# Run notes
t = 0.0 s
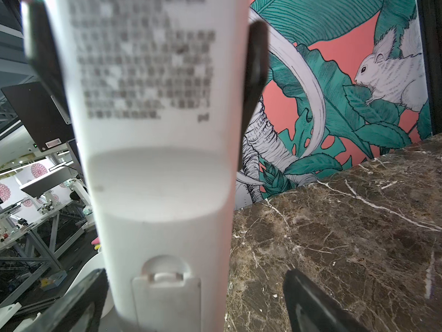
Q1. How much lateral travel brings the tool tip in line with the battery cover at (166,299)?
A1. left 0.9 centimetres

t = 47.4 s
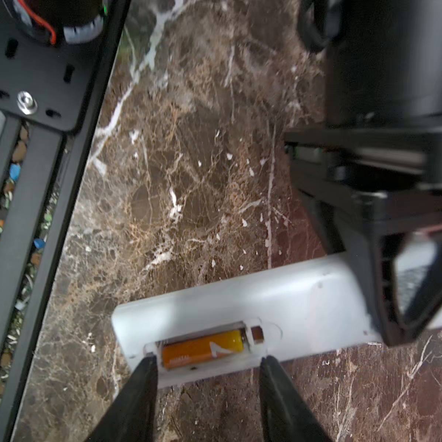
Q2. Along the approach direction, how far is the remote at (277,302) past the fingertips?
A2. 2.9 centimetres

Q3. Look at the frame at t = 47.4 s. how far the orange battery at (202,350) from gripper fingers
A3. 3.3 centimetres

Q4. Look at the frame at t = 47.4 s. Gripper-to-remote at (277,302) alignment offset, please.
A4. right 3.5 centimetres, up 0.4 centimetres

